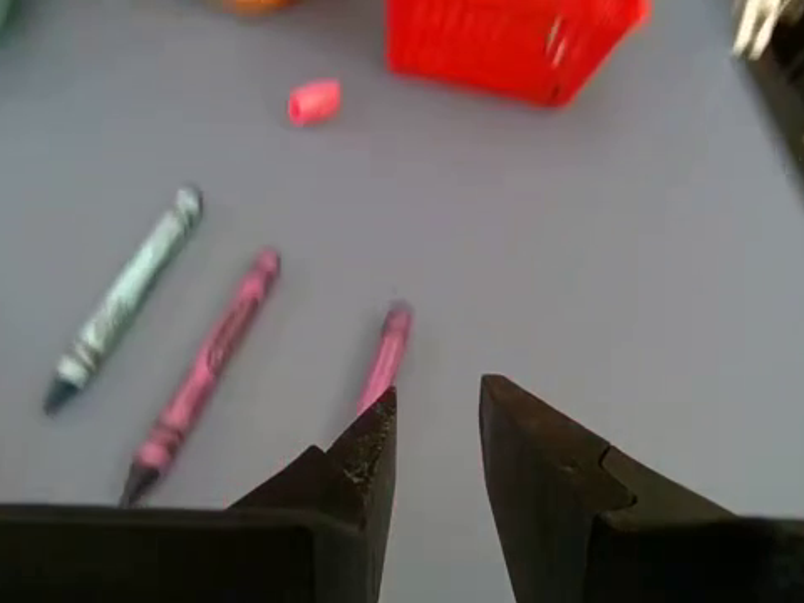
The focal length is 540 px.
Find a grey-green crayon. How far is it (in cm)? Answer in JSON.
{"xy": [92, 345], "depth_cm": 16.3}
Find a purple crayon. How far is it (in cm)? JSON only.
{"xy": [156, 454], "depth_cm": 14.5}
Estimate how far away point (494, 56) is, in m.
0.243
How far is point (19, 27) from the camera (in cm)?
24.4
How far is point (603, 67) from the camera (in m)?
0.297
